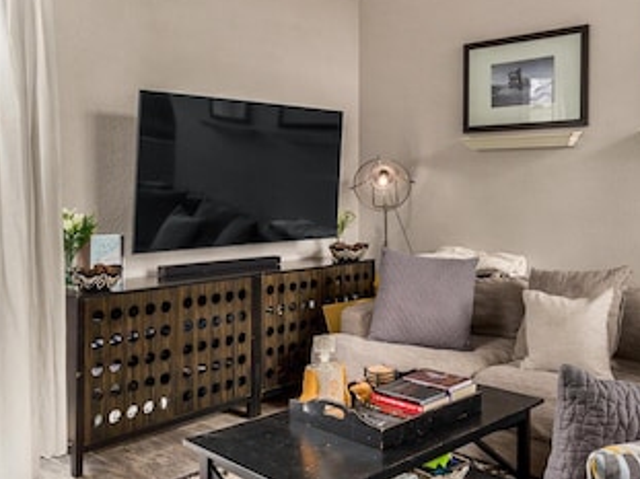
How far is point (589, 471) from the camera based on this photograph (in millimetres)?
935

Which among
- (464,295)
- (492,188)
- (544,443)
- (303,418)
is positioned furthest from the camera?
(492,188)

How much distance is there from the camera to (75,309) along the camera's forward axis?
118 inches

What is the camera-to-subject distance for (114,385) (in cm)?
308

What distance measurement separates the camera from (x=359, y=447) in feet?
6.55

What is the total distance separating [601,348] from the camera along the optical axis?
2.96m

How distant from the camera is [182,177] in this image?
3.54m

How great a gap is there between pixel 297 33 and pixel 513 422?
9.70 feet

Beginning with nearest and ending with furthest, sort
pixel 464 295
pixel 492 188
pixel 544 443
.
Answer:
1. pixel 544 443
2. pixel 464 295
3. pixel 492 188

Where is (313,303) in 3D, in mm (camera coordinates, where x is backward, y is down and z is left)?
(-3979, 368, 33)

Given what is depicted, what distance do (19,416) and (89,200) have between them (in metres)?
1.20

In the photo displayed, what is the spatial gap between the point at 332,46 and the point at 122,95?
1.61 meters

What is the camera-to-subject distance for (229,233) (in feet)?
12.6

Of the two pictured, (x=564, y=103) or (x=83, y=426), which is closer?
(x=83, y=426)

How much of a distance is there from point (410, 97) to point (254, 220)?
4.49 ft

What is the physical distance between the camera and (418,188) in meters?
4.44

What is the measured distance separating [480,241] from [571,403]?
3.10 meters

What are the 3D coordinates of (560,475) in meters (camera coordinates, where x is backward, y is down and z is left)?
(-1.10, 0.38, -0.39)

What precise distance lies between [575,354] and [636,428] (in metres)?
1.95

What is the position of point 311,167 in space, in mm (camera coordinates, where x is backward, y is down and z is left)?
(-4185, -429, 47)

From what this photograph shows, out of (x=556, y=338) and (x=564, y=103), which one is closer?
(x=556, y=338)

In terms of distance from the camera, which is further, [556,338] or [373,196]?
[373,196]

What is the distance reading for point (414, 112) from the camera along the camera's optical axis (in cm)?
448
